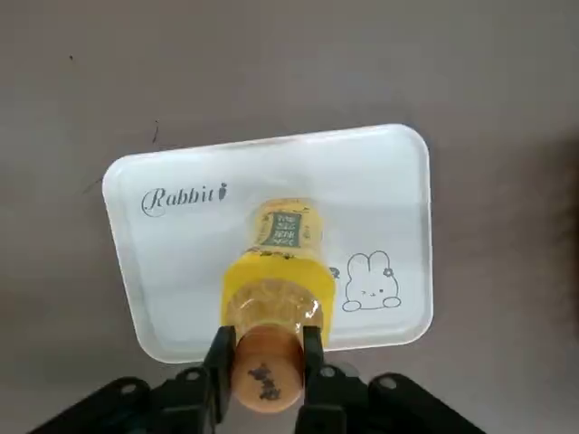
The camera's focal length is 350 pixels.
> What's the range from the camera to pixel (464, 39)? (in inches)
11.8 inches
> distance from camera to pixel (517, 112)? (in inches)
12.3 inches
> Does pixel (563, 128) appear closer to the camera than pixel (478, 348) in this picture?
yes
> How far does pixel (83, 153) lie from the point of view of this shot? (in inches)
13.1 inches
